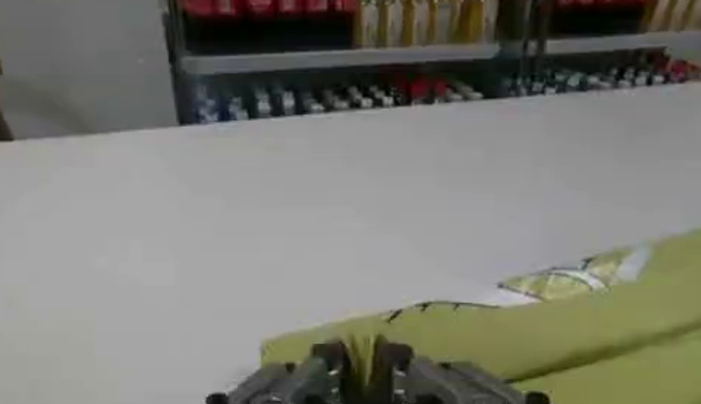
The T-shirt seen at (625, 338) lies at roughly 258 millimetres from the camera.
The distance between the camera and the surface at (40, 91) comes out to 1648 millimetres.
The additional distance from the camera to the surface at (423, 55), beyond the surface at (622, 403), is 1148 millimetres.
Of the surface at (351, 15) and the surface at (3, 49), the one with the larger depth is the surface at (3, 49).
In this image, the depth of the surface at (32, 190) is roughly 415 millimetres.
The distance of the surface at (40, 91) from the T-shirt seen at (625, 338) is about 1903 millimetres.
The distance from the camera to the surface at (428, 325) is 260 millimetres.
